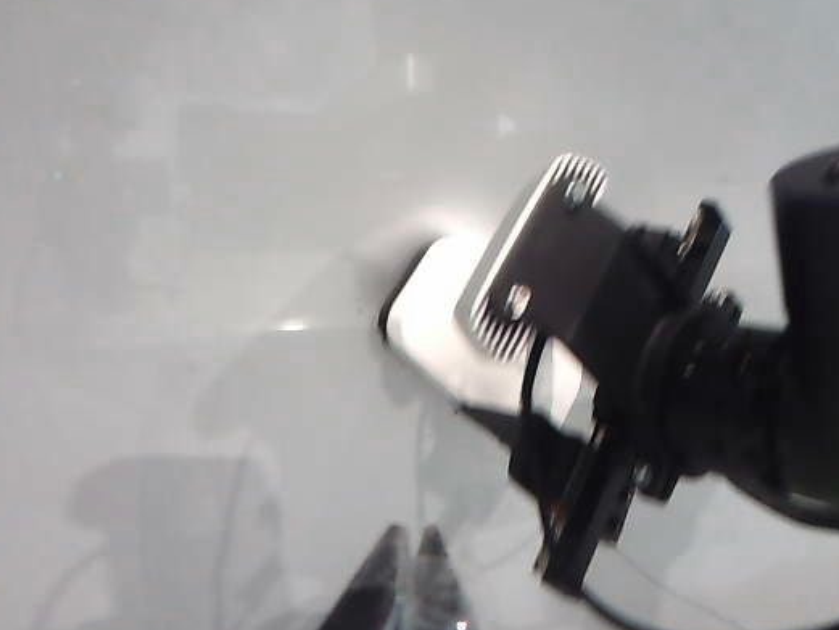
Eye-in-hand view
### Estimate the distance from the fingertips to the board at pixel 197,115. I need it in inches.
9.2

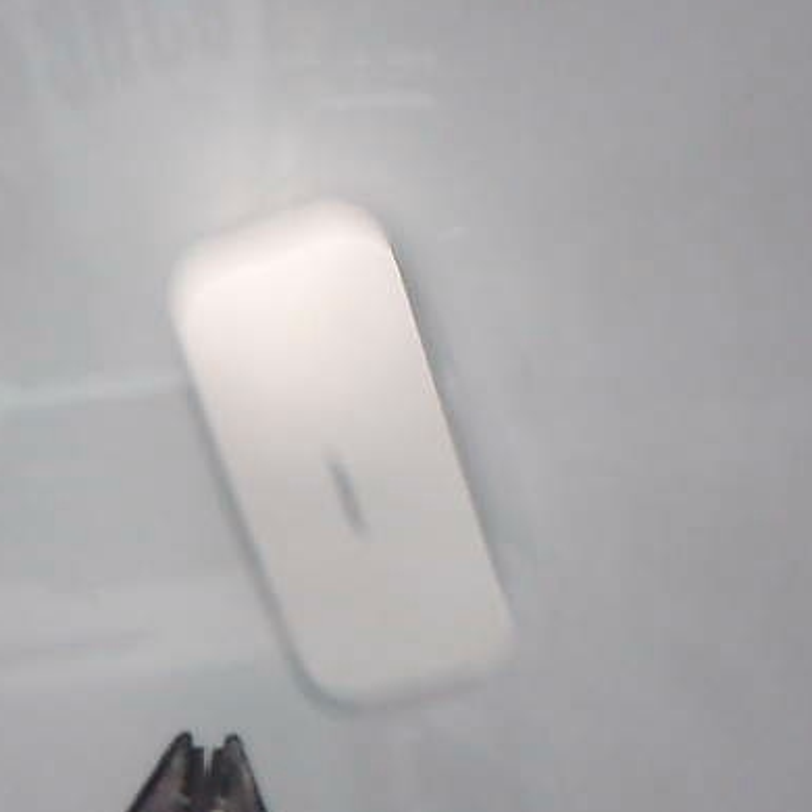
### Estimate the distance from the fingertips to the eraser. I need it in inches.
6.9

